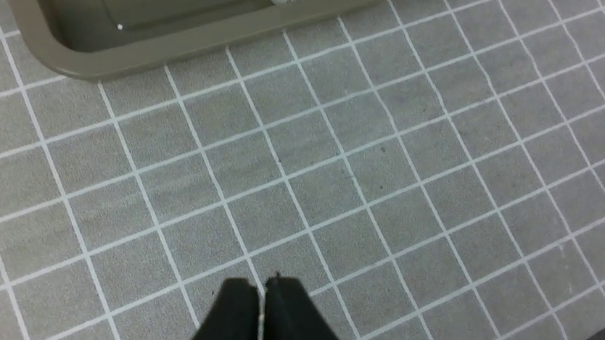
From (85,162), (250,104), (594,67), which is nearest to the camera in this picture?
(85,162)

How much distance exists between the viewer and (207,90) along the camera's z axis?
0.464 m

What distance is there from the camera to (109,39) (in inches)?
17.61

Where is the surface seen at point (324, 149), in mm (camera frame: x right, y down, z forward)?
(16, -15, 480)

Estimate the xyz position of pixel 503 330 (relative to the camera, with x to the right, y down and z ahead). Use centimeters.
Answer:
(14.1, 11.4, 47.8)

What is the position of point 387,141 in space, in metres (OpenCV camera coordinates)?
(0.064, -0.021, 0.500)

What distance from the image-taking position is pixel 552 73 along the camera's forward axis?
577 mm

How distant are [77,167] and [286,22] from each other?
16.3 cm

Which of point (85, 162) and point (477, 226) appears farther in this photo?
point (477, 226)

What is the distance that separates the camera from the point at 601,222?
538mm

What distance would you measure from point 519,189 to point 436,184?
71 millimetres

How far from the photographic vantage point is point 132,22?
0.458m

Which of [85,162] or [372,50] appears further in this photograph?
[372,50]

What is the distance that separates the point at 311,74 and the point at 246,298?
40.4cm

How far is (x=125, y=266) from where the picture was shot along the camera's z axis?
40.6 centimetres

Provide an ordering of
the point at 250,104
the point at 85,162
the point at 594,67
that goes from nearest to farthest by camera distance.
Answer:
the point at 85,162 → the point at 250,104 → the point at 594,67

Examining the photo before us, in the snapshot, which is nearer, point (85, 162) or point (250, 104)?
point (85, 162)

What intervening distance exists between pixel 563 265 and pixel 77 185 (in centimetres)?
35.9

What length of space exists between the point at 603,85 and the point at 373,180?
0.805 feet

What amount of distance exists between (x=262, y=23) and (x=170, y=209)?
0.448 ft

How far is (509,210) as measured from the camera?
20.25 inches

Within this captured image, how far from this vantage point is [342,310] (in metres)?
0.444

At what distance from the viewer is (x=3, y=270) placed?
1.256 ft
